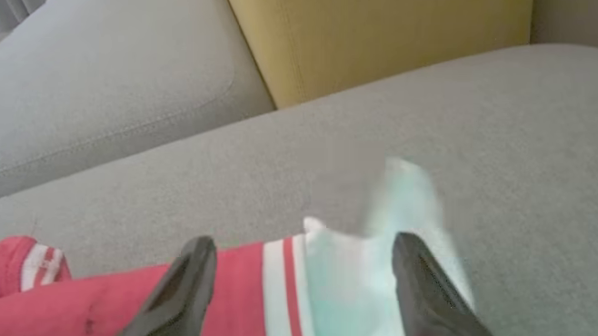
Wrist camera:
the spot at column 360, row 104 depth value (metres)	0.372
the spot at column 360, row 104–the spot at column 221, row 99 distance (metres)	0.247
camera depth of the spot at column 481, row 63 (metres)	0.404
distance camera to the spot at column 398, row 94 (metres)	0.371
the spot at column 126, row 31 → the spot at column 389, row 147 length (metres)	0.618
the spot at column 389, row 147 z-depth (metres)	0.298
the spot at column 255, row 44 range from camera (metres)	0.610
closest between the spot at column 221, row 99 and the spot at column 126, row 31	spot at column 221, row 99
